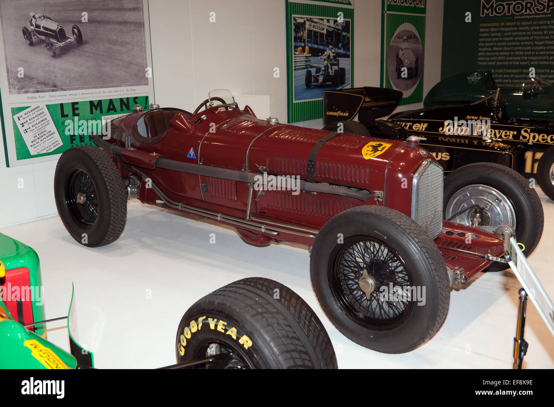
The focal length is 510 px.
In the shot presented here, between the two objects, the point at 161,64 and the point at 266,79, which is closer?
the point at 161,64

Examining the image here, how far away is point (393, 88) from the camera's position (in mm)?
12992

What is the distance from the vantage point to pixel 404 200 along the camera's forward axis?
3.48m

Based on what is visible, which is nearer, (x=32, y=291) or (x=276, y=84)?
(x=32, y=291)

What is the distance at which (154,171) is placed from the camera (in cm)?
492

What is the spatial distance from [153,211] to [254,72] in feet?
12.0

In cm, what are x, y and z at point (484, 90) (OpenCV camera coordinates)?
(286, -155, 705)

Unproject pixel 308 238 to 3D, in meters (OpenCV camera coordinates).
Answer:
(0.24, 0.26, 3.84)

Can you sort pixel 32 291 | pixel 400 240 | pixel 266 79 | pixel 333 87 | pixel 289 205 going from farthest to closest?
pixel 333 87, pixel 266 79, pixel 289 205, pixel 400 240, pixel 32 291

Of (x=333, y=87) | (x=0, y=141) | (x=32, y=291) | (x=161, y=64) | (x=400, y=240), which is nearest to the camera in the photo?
(x=32, y=291)

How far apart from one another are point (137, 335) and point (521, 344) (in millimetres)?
2262

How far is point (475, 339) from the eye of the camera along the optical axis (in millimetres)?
3230

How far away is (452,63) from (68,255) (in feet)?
40.5

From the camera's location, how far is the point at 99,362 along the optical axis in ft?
9.80

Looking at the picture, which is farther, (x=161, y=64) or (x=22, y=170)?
(x=161, y=64)

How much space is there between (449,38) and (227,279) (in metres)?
12.3

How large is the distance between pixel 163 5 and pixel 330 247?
535cm

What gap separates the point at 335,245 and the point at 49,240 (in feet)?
11.1

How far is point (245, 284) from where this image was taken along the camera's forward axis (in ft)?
6.59

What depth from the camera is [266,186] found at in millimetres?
4137

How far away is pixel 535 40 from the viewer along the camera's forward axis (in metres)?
12.2

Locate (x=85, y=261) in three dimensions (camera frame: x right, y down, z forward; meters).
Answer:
(-1.73, 0.52, 4.61)

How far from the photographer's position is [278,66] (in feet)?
30.4
